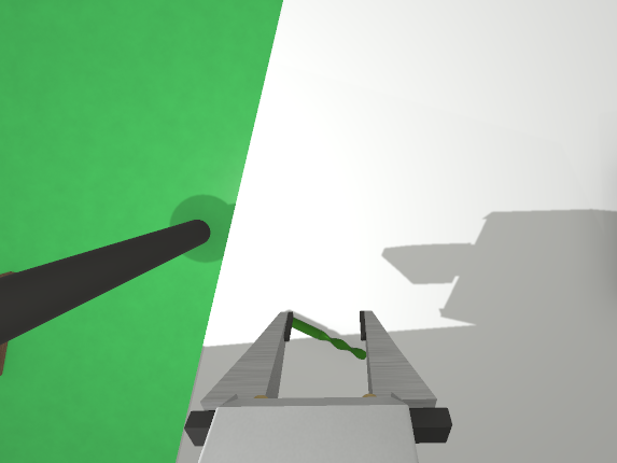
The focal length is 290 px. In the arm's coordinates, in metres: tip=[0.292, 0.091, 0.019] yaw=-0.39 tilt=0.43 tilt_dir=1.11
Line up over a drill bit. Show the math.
Drill bit: at (325, 337)
Spot straight below the gripper: (328, 274)
Offset right in the image ≈ -0.002 m
Offset up in the image ≈ -0.044 m
Image right, in the arm's axes = (cos(yaw), sin(yaw)) = (cos(-0.39), sin(-0.39)) = (0.925, -0.380)
Image up, in the arm's axes = (-sin(yaw), cos(yaw)) = (0.380, 0.925)
Move = offset right · image right + offset up · image up = -0.002 · (0.925, -0.380) + (-0.044) · (0.380, 0.925) = (-0.019, -0.040) m
Target = tip + move = (0.292, 0.091) + (-0.019, -0.040) = (0.273, 0.051) m
Distance to move = √((-0.019)² + (-0.040)²) = 0.044 m
Lined up before the move (within 0.02 m)? 0.044 ≥ 0.02, so no
